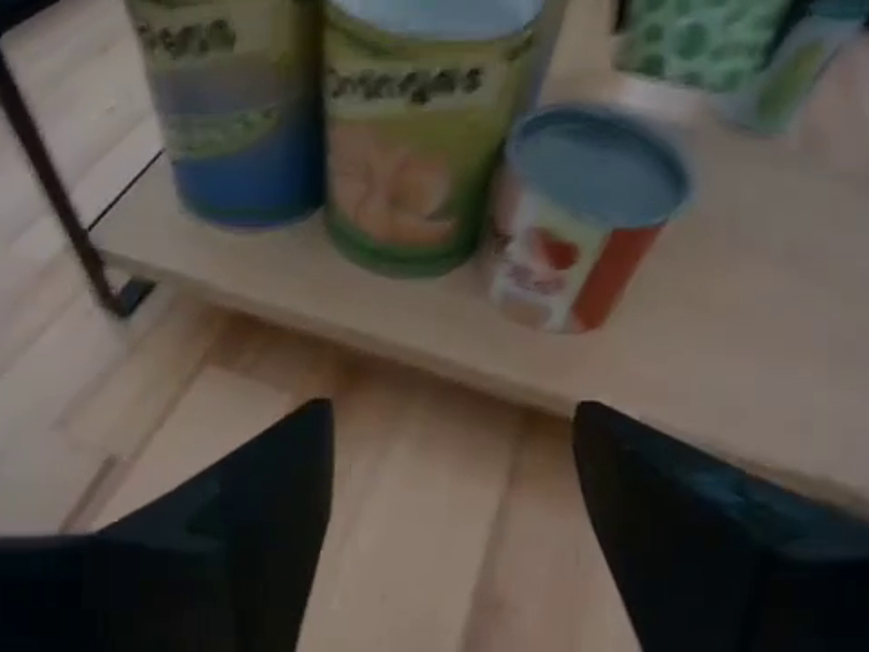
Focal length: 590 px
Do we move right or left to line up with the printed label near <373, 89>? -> Left
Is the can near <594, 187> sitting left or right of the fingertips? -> Right
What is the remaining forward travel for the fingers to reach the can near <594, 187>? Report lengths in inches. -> 4.6 inches
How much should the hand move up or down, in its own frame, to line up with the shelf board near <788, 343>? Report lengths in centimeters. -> 3.4 centimeters down
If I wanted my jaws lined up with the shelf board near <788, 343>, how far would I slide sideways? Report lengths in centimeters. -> 15.1 centimeters to the right
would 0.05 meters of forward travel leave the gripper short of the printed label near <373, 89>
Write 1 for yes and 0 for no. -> 1
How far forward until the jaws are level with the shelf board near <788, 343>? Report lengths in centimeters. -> 13.7 centimeters
